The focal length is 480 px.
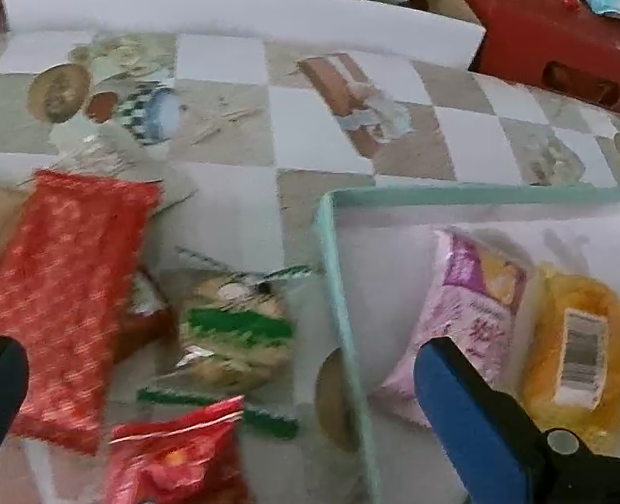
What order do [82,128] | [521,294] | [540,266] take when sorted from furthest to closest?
1. [540,266]
2. [82,128]
3. [521,294]

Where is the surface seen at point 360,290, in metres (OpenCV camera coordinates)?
(0.026, 0.019, 0.240)

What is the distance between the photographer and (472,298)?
0.210 meters

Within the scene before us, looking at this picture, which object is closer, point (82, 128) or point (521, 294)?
point (521, 294)

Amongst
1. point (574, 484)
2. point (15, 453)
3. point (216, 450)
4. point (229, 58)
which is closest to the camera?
point (574, 484)

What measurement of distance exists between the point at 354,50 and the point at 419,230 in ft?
0.590

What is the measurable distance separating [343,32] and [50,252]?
0.286 metres

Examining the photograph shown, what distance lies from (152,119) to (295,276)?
0.414ft

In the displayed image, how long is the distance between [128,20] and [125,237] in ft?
0.720

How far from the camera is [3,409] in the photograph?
82mm

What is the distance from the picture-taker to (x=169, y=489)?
0.128 metres

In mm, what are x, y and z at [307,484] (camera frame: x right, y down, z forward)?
(3, 98, 186)

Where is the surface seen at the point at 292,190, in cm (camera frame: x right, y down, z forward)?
(-1.0, -3.4, 26.7)

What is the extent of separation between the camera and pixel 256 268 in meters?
0.236

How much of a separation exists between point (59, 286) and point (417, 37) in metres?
0.339

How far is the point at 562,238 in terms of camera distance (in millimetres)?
301

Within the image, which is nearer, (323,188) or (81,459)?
(81,459)

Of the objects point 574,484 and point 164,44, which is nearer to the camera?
point 574,484

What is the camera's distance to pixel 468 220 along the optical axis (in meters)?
0.281

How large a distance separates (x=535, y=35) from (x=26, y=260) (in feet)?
1.664

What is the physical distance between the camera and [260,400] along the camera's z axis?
0.201m

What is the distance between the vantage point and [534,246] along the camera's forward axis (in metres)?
0.289

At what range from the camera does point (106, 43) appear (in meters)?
0.286
